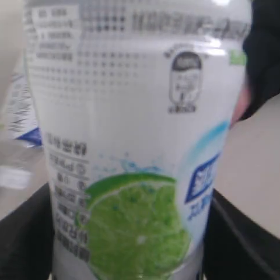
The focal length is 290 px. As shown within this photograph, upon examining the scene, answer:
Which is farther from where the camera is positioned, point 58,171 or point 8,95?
point 8,95

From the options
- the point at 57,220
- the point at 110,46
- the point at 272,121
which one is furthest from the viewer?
the point at 272,121

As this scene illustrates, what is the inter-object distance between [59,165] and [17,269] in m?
0.027

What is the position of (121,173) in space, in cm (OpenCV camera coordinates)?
(-0.5, 0.9, 7.3)

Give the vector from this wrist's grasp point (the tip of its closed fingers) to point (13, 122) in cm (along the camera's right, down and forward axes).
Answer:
(-10.8, -4.2, 12.8)

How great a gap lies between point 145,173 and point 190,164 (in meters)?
0.012

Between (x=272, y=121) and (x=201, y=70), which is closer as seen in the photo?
(x=201, y=70)

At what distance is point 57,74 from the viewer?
70 mm

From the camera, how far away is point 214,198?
104 mm

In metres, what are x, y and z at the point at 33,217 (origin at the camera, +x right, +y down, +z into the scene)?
(-0.032, 0.023, 0.087)

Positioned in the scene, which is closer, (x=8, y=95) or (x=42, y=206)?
(x=42, y=206)

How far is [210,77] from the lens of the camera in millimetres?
68

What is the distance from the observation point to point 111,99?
66 mm

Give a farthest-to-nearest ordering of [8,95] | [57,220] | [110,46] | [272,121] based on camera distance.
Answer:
1. [272,121]
2. [8,95]
3. [57,220]
4. [110,46]

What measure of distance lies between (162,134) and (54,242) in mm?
55

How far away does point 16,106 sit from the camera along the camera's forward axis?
252mm

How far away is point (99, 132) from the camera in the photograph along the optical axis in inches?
2.74

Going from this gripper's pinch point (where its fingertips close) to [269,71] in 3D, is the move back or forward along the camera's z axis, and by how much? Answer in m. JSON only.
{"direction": "forward", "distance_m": 0.205}

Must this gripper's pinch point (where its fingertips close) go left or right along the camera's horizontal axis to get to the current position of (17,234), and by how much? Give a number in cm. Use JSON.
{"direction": "left", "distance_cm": 2.9}

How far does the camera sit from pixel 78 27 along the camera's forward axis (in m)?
0.065

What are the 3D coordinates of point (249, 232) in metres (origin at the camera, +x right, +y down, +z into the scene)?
(0.031, 0.026, 0.084)

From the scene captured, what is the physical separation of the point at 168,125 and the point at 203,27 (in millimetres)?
23

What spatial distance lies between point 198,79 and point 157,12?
0.68 inches

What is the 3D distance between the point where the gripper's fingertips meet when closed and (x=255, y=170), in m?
0.338

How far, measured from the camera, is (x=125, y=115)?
6.7cm

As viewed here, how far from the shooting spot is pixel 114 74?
64 millimetres

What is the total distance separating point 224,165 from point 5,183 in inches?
10.73
